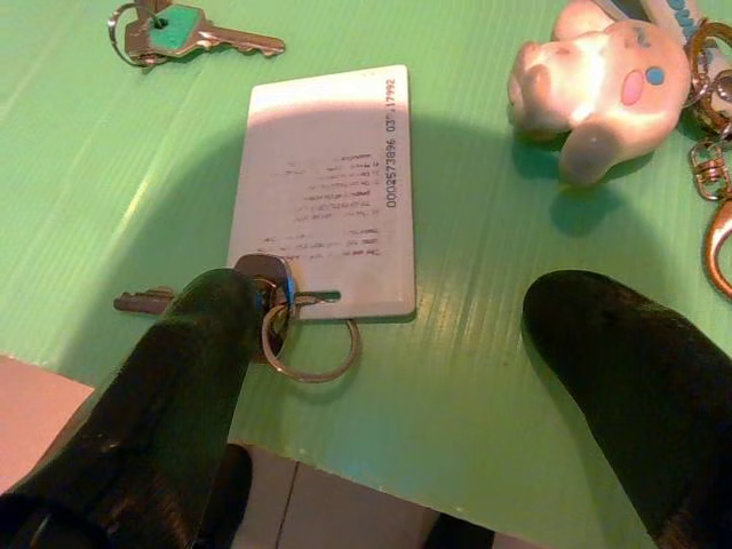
Would you mind estimating how wide the white key card is? Answer: 48 mm.
In this picture, how far from the camera is the white key card? Answer: 123 mm.
Distance of the white plush charm from the lens? Answer: 104 mm.
